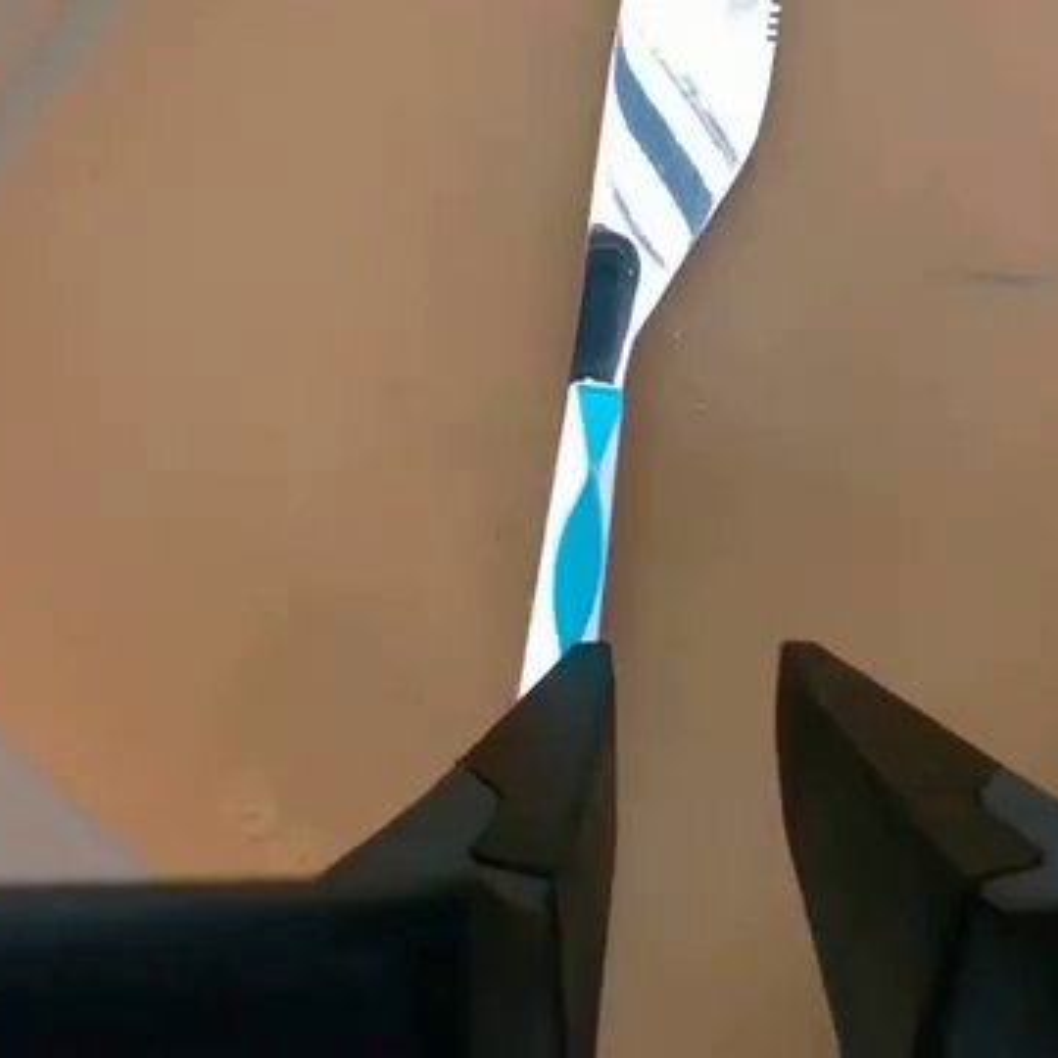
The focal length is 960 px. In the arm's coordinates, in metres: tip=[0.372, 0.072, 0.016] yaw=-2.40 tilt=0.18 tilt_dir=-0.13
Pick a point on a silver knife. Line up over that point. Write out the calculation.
Silver knife: at (624, 295)
Where the gripper would land: (708, 643)
Error right in the image ≈ -0.011 m
Error up in the image ≈ 0.044 m
Image right, in the arm's axes = (cos(yaw), sin(yaw)) = (cos(-2.40), sin(-2.40)) = (-0.737, -0.675)
Image up, in the arm's axes = (-sin(yaw), cos(yaw)) = (0.675, -0.737)
Move = error right × image right + error up × image up = -0.011 × (-0.737, -0.675) + 0.044 × (0.675, -0.737) = (0.038, -0.025) m
Target = tip + move = (0.372, 0.072) + (0.038, -0.025) = (0.410, 0.047) m
Length of the move = √(0.038² + (-0.025)²) = 0.045 m
Lined up before the move (within 0.02 m)? 0.045 ≥ 0.02, so no
